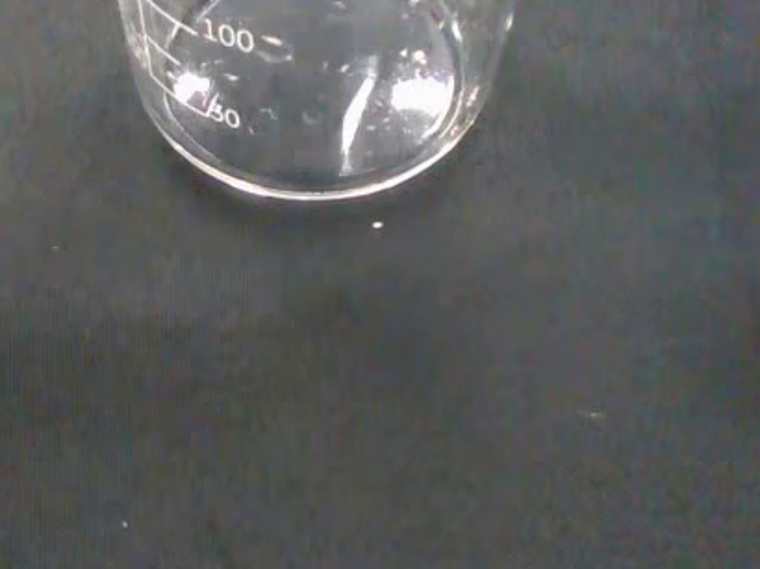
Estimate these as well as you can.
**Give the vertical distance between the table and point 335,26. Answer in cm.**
Approximately 3.8 cm

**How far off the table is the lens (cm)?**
Approximately 15.7 cm

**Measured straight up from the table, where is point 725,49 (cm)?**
Approximately 0.0 cm

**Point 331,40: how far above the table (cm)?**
Approximately 3.5 cm

